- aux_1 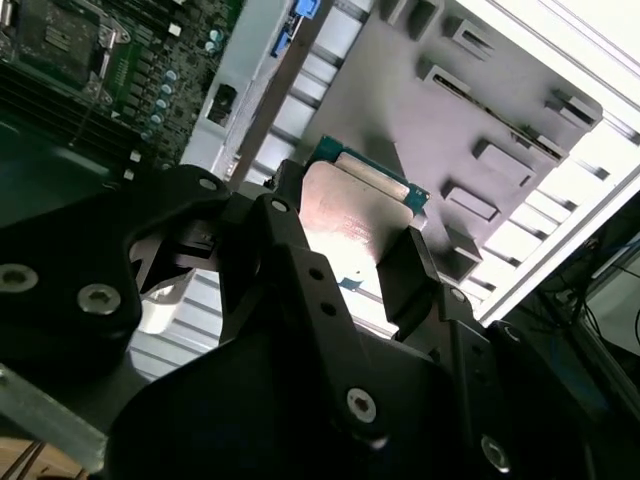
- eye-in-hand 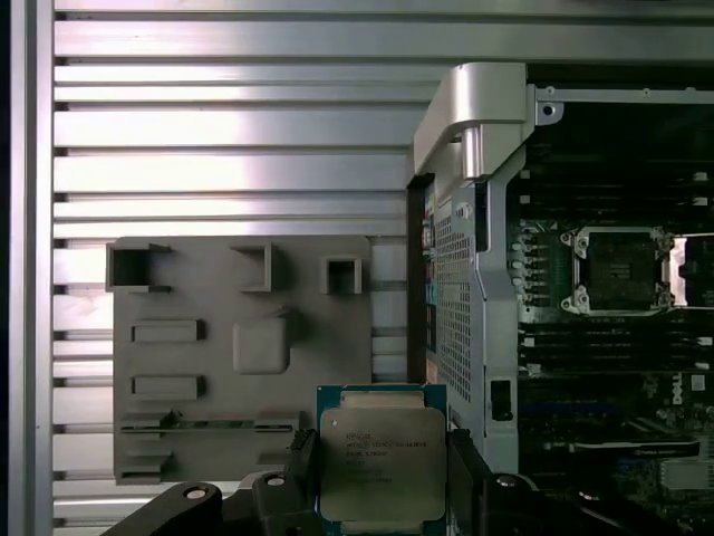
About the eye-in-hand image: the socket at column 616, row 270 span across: 59 mm
